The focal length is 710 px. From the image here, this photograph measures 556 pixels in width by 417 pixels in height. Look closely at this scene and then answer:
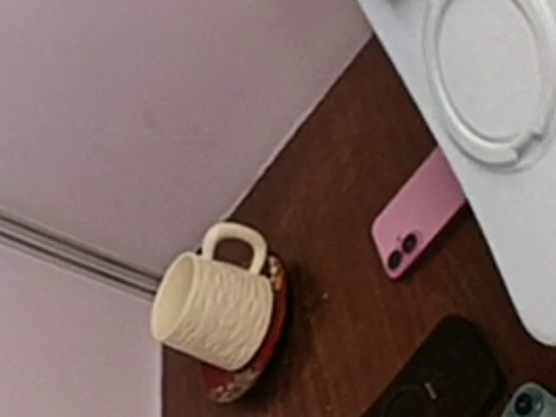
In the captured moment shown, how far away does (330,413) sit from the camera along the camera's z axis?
21.05 inches

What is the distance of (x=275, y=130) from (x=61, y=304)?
36.3cm

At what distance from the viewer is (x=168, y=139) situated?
874 millimetres

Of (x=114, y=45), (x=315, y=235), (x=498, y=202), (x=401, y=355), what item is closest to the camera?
(x=498, y=202)

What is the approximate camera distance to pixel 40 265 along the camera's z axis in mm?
926

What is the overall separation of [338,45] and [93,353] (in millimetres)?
490

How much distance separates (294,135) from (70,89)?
0.275 meters

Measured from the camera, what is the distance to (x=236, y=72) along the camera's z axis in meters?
0.819

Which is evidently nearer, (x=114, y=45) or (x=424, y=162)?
(x=424, y=162)

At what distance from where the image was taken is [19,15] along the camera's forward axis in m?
0.743

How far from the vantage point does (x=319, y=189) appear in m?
0.698

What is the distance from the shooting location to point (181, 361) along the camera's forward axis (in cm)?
82.6

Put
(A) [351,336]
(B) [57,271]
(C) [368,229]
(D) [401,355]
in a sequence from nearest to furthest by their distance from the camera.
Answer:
1. (D) [401,355]
2. (A) [351,336]
3. (C) [368,229]
4. (B) [57,271]

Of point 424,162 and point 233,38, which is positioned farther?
point 233,38

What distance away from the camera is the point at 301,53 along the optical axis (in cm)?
81.1

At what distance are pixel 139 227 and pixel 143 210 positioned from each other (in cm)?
3.0

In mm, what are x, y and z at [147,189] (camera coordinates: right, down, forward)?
(-172, -25, 924)

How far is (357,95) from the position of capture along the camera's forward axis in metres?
0.704

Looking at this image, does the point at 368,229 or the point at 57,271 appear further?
the point at 57,271

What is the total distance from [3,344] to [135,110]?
329 mm

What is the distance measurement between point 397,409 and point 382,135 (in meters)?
0.268

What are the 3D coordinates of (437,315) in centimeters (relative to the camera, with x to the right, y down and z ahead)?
(11.0, 7.4, 47.7)

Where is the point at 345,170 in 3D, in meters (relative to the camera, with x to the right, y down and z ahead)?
(0.064, -0.036, 0.667)
